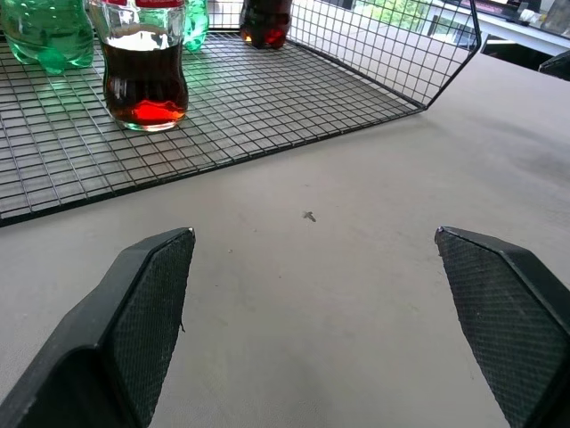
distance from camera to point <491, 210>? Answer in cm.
Approx. 25 centimeters.
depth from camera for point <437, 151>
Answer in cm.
Approx. 31 centimeters.
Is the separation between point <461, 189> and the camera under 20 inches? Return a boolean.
True
